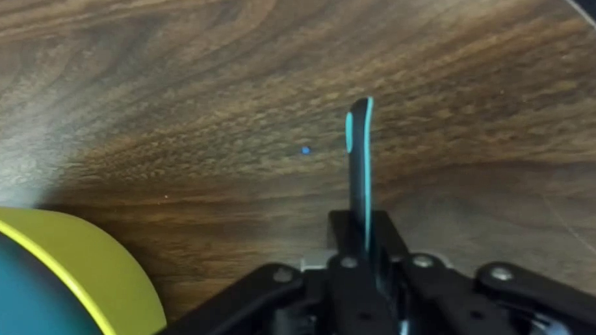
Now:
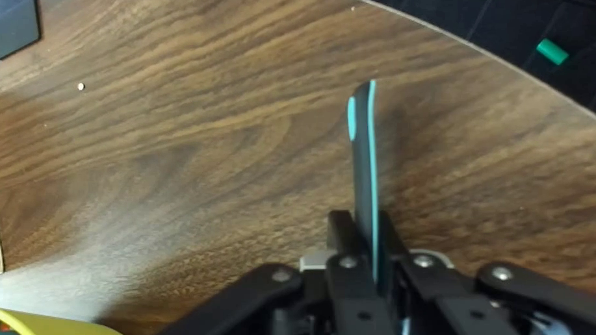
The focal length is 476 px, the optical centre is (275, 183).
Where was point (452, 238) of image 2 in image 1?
[436, 119]
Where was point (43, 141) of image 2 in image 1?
out of view
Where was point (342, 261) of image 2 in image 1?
on the gripper
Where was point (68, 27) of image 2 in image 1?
out of view
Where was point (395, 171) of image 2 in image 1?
[387, 54]
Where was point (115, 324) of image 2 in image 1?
[72, 210]
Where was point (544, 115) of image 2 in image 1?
[535, 6]
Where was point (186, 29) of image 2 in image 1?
out of view
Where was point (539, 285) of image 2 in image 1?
on the gripper
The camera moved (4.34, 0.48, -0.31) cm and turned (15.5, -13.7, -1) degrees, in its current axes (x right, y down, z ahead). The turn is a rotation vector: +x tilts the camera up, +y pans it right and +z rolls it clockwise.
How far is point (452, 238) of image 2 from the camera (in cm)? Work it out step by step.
Same point in image 1: (436, 119)
Lens distortion: small
Corrected for the turn = (436, 119) rotated by (-15.5, 13.7, 1) degrees = (578, 254)
Shift in x = 578 - 452 = 126 px
Pixels from centre = 578 - 275 = 303 px
Depth = (focal length * move right - pixels from centre * move ahead) / shift = (476 * 4.34 - 303 * (-0.31)) / 126 = (2065.84 - (-93.93)) / 126 = 2159.77 / 126 = 17.1 cm
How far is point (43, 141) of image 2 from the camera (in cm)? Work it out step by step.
Same point in image 1: out of view, so can't triangulate
Depth ≈ 30.7 cm
